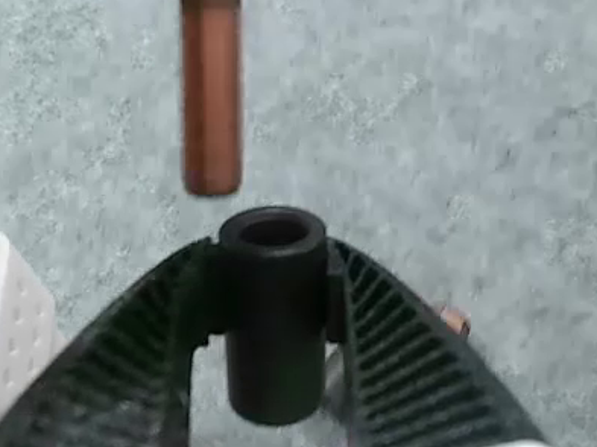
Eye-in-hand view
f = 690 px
Can you tell how far the black sleeve seen at (x=274, y=317) is from the camera, in meters? Number only.
0.126
From this vantage point, how far off is the bolt seen at (x=210, y=63), in meters? Number only.
0.104
Seen from the camera, which is farther off, the point at (x=222, y=396) or the point at (x=312, y=125)?
point at (x=312, y=125)
Order the point at (x=594, y=196) and the point at (x=442, y=102) by distance to the camera: which is closest?
point at (x=594, y=196)
If I'm looking through this camera, how far away is the point at (x=424, y=377), in meters? Number only.
0.099
Pick the nearer of the point at (x=505, y=234) and the point at (x=392, y=41).
point at (x=505, y=234)
